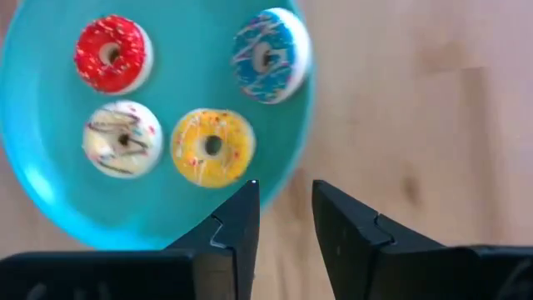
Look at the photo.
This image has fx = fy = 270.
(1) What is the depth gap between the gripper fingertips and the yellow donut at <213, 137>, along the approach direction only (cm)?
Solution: 5.3 centimetres.
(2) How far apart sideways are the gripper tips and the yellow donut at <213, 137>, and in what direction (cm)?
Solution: Left 4.0 centimetres.
